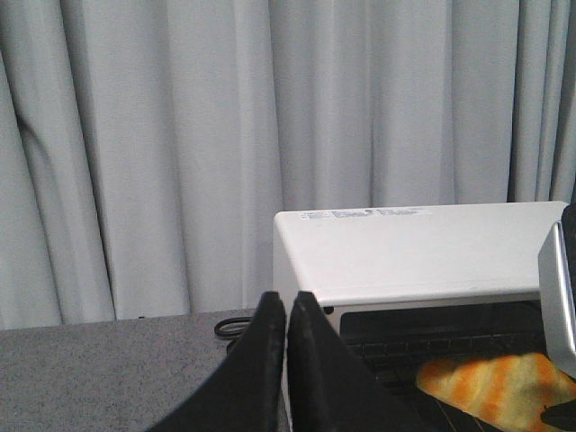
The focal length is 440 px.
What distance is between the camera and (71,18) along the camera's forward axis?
1.803ft

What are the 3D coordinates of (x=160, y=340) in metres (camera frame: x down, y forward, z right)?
(0.193, 0.604, -0.173)

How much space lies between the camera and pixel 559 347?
185 mm

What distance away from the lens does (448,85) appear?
2.123 feet

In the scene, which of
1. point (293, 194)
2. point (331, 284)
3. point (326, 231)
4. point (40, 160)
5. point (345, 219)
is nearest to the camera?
point (331, 284)

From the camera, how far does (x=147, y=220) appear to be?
2.020ft

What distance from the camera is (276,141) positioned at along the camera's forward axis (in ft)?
2.064

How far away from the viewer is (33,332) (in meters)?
0.626

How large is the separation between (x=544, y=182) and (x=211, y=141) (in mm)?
548

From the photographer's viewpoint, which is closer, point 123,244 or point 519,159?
point 123,244

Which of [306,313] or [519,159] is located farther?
[519,159]

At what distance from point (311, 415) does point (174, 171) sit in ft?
1.904

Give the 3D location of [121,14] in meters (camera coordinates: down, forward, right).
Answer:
(-0.220, 0.538, -0.201)

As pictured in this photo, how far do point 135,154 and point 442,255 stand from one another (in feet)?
1.332

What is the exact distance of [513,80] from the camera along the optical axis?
2.276 ft

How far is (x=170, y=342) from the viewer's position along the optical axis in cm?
60.2

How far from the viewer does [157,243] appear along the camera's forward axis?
0.628 metres

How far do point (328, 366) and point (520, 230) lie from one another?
1.409 feet

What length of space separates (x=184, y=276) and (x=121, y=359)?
140mm

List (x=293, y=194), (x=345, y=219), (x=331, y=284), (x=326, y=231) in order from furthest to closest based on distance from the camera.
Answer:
(x=293, y=194) > (x=345, y=219) > (x=326, y=231) > (x=331, y=284)

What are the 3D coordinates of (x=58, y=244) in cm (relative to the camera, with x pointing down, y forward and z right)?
(6.4, 61.5, -31.7)

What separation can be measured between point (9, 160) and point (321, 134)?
409 mm
